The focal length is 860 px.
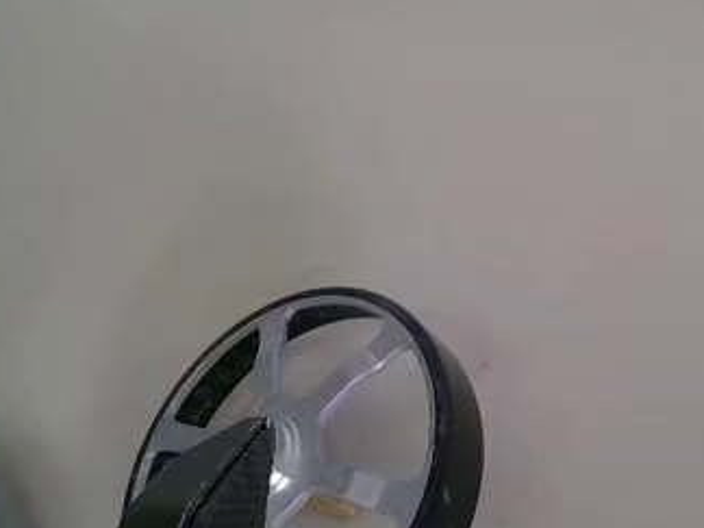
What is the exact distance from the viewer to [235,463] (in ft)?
0.300

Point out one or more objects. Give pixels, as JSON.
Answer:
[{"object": "rotor", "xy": [316, 479]}]

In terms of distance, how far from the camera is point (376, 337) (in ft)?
0.629

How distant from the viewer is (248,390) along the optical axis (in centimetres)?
19.8

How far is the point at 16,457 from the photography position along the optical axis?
0.224 m
